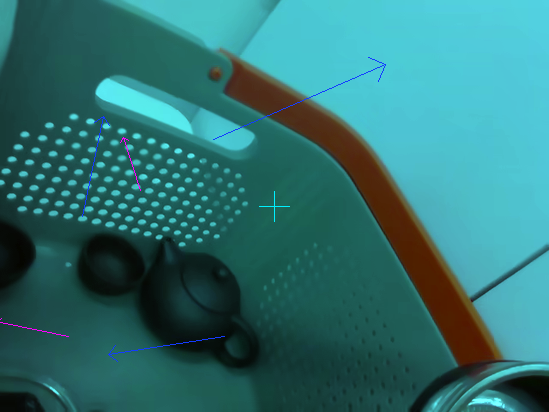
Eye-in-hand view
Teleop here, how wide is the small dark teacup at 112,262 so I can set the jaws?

4.6 centimeters

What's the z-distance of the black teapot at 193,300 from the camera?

36.3 centimeters

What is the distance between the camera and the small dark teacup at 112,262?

38.1 centimeters

